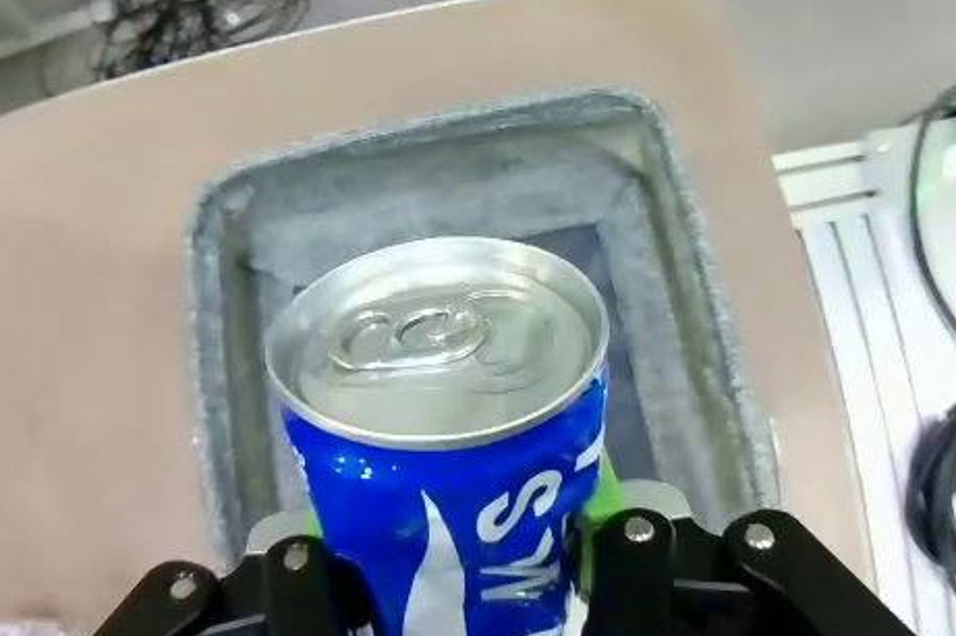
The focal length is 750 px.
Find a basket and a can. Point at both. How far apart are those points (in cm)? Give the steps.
Basket: pixel (426, 143), depth: about 34.7 cm
Can: pixel (446, 454), depth: about 9.8 cm
Gap in the image plane: about 7.9 cm
Depth gap = 34.7 - 9.8 = 24.9 cm
Distance = sqrt(gap in the image plane^2 + depth gap^2) = sqrt(7.9^2 + 24.9^2) = 26.1 cm
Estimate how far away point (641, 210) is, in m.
0.371
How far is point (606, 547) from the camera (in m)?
0.100
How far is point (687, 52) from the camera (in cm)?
41.5
